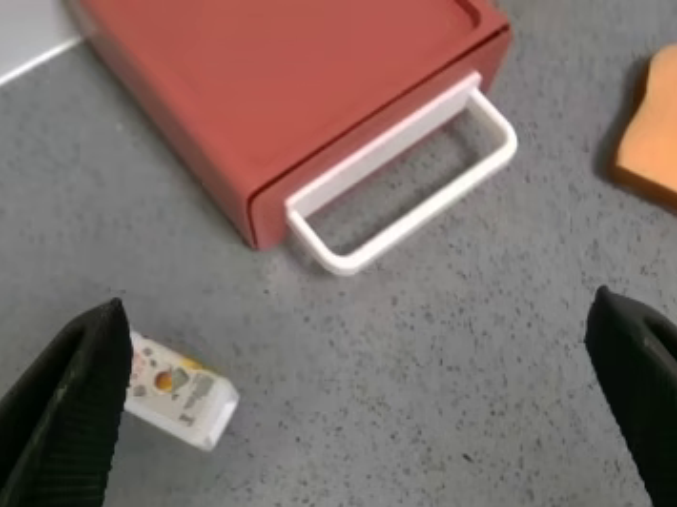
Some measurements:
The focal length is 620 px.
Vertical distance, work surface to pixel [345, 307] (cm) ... 0
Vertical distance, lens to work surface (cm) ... 38
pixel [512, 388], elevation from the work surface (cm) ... 0
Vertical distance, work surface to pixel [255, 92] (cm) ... 7
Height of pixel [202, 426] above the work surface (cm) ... 4
